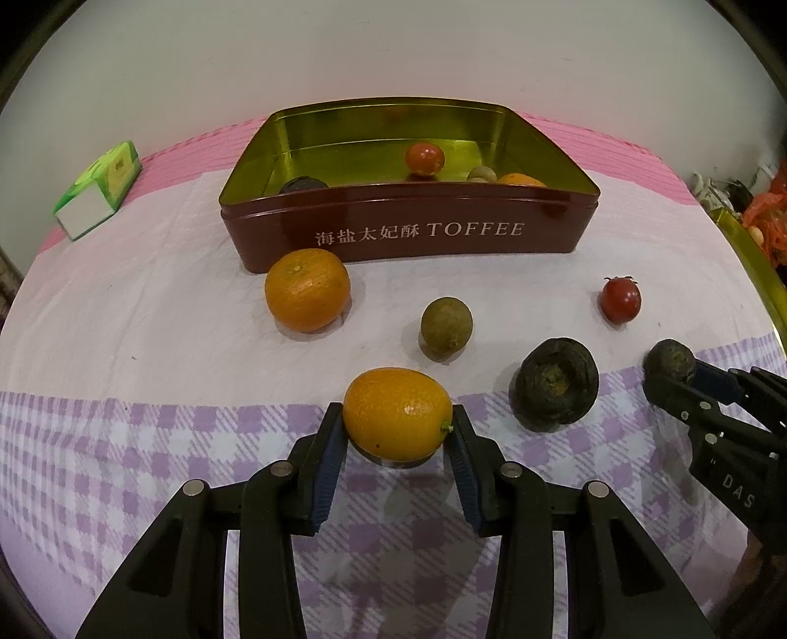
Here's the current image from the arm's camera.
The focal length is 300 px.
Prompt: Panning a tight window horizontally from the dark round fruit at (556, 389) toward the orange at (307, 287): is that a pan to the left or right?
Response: left

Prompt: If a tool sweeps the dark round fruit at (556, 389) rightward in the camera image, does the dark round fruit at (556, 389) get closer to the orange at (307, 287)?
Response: no

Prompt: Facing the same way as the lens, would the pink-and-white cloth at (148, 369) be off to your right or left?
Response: left

